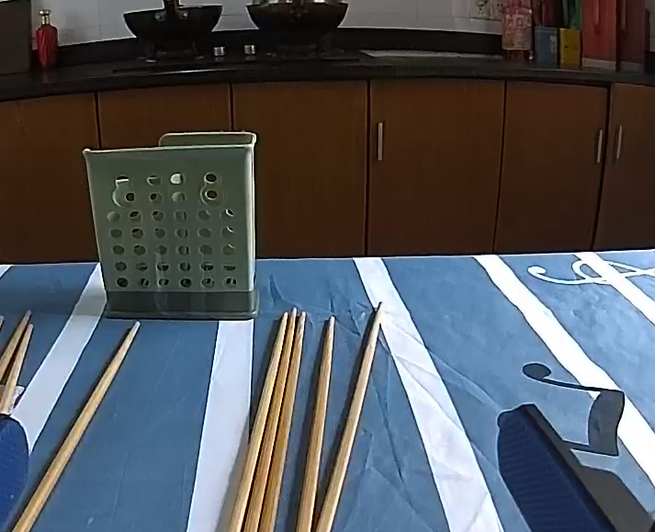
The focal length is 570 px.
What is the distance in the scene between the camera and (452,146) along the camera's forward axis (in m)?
1.59

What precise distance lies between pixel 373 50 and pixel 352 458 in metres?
1.91

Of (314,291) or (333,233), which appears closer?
(314,291)

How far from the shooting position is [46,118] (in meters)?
1.41

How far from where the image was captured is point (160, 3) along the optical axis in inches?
72.27

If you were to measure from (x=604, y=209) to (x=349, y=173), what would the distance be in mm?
876

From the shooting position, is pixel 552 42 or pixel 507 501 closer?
pixel 507 501

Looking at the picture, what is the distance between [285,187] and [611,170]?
3.476 ft

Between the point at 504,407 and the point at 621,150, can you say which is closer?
the point at 504,407

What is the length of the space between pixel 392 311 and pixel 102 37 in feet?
6.05

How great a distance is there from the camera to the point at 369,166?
5.217ft

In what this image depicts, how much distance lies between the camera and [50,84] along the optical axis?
1378 millimetres

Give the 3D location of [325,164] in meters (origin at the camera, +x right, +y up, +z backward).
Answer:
(-0.003, 0.282, -1.575)

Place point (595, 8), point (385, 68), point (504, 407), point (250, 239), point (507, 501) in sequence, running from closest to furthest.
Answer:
point (507, 501)
point (504, 407)
point (250, 239)
point (385, 68)
point (595, 8)

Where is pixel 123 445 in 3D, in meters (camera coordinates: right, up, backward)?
(-0.119, -0.108, -0.311)

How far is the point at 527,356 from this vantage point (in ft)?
1.37

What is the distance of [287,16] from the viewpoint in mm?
1582

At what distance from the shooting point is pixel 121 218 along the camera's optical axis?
42.0 cm

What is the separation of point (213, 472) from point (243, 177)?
21.6 centimetres

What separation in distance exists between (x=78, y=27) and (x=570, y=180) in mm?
1797

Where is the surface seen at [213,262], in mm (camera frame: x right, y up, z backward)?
(-90, 3, -442)

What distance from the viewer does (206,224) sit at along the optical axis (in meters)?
0.43

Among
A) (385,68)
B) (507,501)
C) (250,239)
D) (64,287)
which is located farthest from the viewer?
(385,68)
